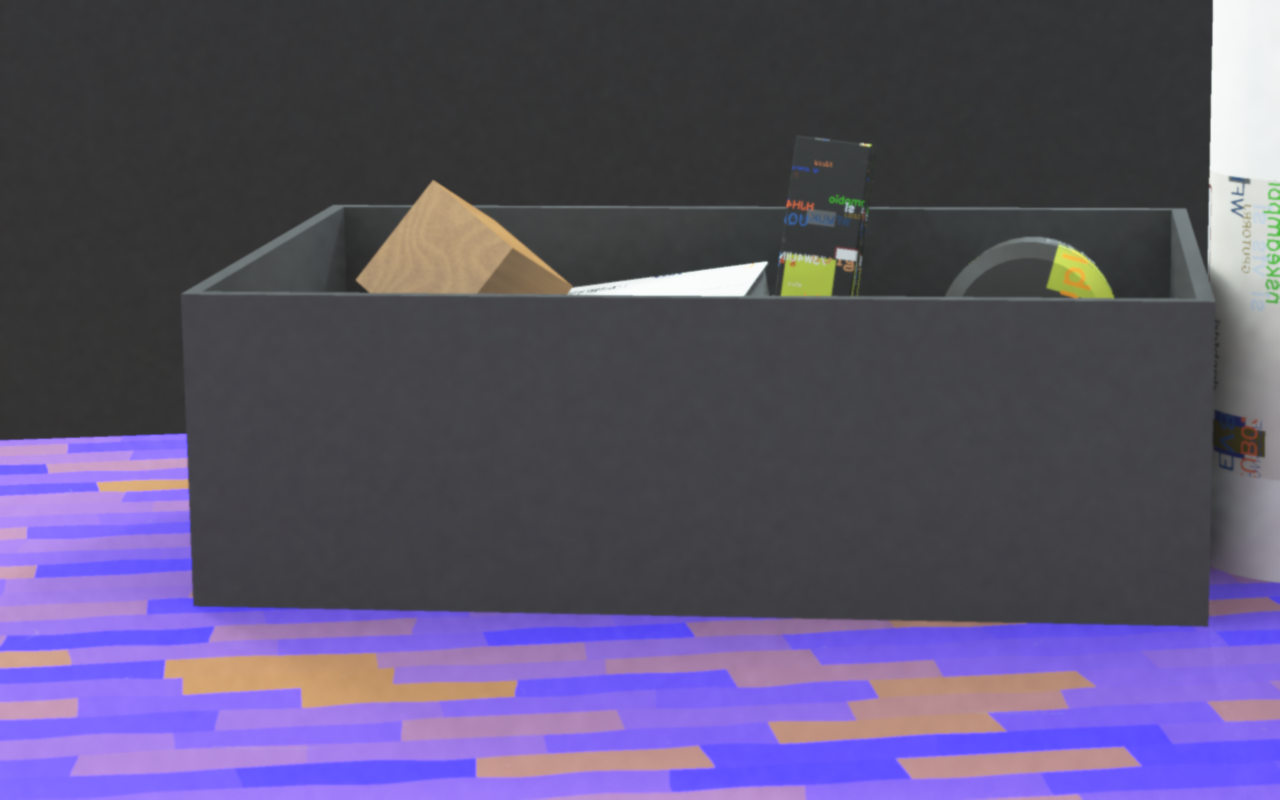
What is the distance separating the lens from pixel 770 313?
117.1 centimetres

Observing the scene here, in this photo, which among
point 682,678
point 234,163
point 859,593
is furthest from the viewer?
point 234,163

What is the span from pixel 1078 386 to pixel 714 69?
765mm

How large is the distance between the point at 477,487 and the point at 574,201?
0.717m

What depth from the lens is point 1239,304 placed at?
4.034 ft

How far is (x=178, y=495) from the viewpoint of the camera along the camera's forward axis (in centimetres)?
141.4

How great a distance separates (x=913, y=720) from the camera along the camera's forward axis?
1060 millimetres

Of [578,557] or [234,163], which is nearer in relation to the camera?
[578,557]

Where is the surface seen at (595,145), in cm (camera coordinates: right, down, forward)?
(-2.6, -15.0, 189.4)

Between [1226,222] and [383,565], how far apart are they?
34.7 cm

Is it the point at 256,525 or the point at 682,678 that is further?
the point at 256,525

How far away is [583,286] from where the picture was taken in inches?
56.58

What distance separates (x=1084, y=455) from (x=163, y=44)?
0.843 meters

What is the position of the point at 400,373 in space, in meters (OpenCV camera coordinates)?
(-0.089, -0.010, 1.193)

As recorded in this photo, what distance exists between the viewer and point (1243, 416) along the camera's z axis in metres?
1.235

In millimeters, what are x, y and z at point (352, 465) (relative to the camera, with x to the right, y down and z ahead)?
(-107, 24, 1202)

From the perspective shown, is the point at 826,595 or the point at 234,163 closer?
the point at 826,595

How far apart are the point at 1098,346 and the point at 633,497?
0.589 feet

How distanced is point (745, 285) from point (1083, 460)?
231 millimetres

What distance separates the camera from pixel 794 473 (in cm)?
118.1

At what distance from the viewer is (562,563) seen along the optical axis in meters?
1.199

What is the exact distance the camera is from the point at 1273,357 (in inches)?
48.10

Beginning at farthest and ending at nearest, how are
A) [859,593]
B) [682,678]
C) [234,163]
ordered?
[234,163]
[859,593]
[682,678]
